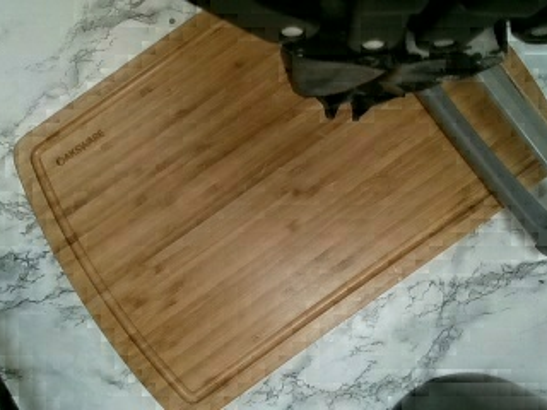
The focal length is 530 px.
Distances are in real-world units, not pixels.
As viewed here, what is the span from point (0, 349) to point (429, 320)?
373 mm

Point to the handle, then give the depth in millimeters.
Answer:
(496, 173), 429 millimeters

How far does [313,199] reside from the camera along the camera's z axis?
45.0cm

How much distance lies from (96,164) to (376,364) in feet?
0.98

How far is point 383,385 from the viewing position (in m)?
0.45

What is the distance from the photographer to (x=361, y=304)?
1.438ft

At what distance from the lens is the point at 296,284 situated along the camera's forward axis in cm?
44.3

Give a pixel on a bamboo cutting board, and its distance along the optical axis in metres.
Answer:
(240,229), 0.450 metres

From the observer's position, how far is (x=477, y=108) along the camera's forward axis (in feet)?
1.49

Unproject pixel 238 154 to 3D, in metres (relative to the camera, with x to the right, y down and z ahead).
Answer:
(-0.031, -0.044, 0.457)

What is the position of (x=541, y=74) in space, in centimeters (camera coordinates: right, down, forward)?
(23.5, -11.5, 47.4)

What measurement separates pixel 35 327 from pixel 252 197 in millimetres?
223

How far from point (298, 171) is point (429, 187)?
11.0 centimetres

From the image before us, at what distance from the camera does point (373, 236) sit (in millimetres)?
444

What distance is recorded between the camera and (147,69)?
0.47 m

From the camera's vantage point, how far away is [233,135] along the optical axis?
1.508 feet
